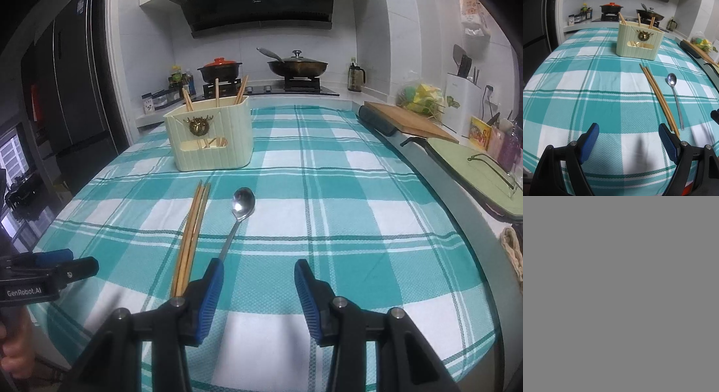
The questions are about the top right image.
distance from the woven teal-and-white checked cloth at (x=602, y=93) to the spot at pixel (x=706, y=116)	317 mm.
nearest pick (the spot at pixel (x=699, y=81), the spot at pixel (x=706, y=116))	The spot at pixel (x=706, y=116).
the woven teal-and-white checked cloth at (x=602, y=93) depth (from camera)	209 mm.
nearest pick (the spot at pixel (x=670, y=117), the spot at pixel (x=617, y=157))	The spot at pixel (x=617, y=157).
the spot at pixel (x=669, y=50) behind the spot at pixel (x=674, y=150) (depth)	391 mm.
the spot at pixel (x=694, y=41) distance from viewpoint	615 mm.
